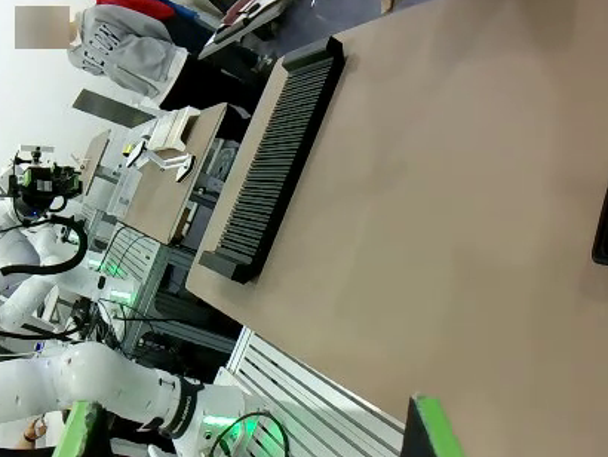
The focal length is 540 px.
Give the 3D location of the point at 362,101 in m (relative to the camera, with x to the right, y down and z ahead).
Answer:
(0.099, -0.209, 0.865)

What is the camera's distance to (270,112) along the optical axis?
114.9 cm

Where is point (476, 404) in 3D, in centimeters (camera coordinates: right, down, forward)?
(16.8, 16.4, 47.3)

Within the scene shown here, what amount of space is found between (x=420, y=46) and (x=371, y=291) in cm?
39.0

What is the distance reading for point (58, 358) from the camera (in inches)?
34.08

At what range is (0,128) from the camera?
14.697 feet

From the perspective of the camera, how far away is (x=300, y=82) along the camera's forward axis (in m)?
1.039

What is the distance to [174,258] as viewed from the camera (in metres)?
2.099

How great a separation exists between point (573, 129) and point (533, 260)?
0.143 metres

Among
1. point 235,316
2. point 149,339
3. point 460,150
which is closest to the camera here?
point 460,150

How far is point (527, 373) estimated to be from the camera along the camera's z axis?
44.2 cm

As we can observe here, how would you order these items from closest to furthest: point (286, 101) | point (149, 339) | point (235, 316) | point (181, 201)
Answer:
1. point (235, 316)
2. point (286, 101)
3. point (181, 201)
4. point (149, 339)

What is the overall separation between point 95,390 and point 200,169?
4.295 ft

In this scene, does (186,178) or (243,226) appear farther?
(186,178)

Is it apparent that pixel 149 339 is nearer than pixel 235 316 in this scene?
No

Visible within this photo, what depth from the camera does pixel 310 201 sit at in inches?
34.63

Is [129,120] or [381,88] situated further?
[129,120]

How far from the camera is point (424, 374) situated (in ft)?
1.783

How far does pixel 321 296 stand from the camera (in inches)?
29.80

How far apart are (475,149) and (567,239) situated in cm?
18.6

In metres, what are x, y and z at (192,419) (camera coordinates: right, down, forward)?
(-0.216, 0.376, 0.991)

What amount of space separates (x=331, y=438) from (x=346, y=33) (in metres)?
0.749

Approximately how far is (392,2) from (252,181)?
216.9 cm
